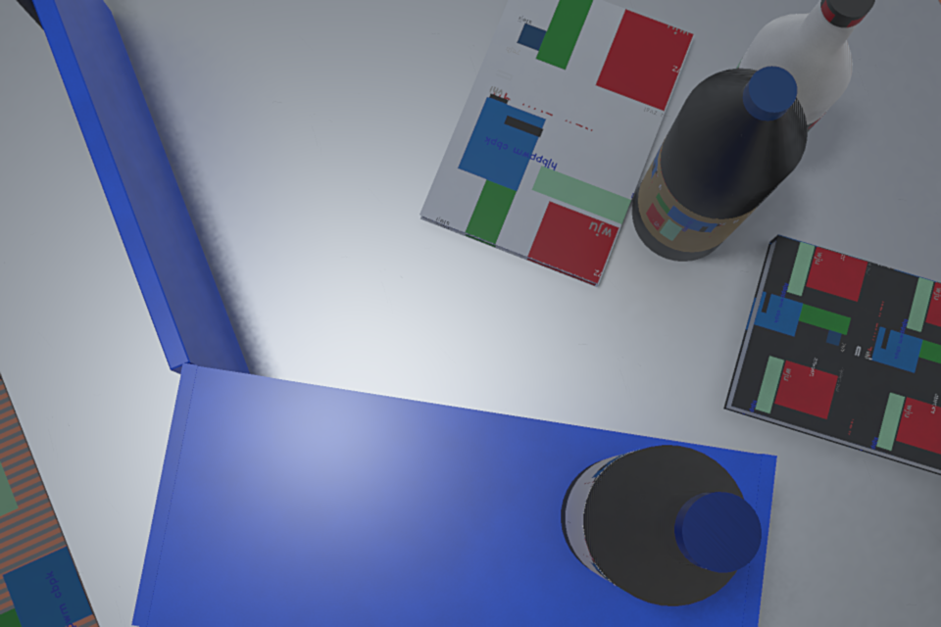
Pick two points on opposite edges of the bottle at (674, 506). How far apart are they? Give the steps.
Actual span ~ 7.7 cm
Edge pixels: (602, 576), (719, 464)
Span in the image = sqrt((719 - 602)**2 + (576 - 464)**2) = 162 px
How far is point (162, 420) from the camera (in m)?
0.982
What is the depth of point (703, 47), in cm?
103.5
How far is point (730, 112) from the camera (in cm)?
73.5
